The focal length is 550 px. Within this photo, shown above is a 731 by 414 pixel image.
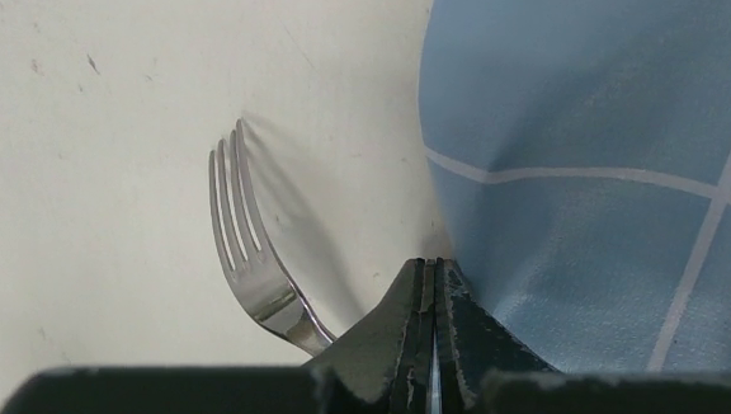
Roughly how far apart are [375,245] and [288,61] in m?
0.060

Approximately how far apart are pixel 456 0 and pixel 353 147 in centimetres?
5.3

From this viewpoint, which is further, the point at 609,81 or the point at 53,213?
the point at 53,213

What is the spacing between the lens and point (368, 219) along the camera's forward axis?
0.167m

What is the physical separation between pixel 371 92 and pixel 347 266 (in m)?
0.058

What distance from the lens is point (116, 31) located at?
0.639 ft

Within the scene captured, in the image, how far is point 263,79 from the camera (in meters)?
0.169

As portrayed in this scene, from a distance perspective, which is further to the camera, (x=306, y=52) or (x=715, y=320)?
(x=306, y=52)

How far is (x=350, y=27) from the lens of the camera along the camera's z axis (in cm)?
14.7

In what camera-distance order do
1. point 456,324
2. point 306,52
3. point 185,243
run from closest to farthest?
1. point 456,324
2. point 306,52
3. point 185,243

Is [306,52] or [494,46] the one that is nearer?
[494,46]

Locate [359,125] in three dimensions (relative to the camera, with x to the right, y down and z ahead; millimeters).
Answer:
(-1, -24, 157)

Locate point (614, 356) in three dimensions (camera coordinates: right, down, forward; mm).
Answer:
(62, 37, 128)

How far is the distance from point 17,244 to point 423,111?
9.22 inches

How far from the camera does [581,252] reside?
124 millimetres

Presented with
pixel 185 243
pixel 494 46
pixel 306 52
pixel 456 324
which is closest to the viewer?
pixel 456 324

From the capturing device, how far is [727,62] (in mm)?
95

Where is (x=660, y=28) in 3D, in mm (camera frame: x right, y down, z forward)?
(60, -36, 100)

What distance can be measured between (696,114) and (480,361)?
0.230ft

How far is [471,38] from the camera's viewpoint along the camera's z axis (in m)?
0.126

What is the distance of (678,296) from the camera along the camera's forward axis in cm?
11.5

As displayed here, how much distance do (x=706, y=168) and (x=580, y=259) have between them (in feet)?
0.116

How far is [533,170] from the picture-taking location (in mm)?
127
